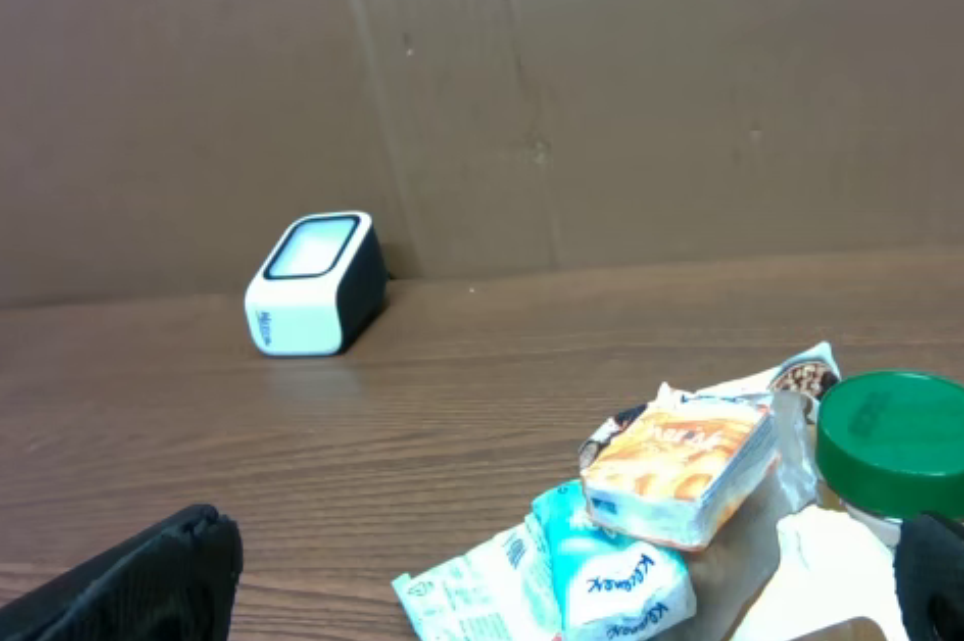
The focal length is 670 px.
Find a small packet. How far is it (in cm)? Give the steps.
Position in the image: (623, 595)
Opposite edges: (551, 578), (670, 549)
Size in pixels = √((670 - 551)² + (578 - 549)²) = 122 px
Real size ≈ 4.6 cm
Distance = focal length × real size / size in pixels = 670 × 4.6 / 122 = 25.3 cm
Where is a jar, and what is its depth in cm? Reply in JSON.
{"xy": [909, 427], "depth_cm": 24.8}
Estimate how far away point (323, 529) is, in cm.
36.9
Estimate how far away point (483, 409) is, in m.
0.452
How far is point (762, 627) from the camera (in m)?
0.223
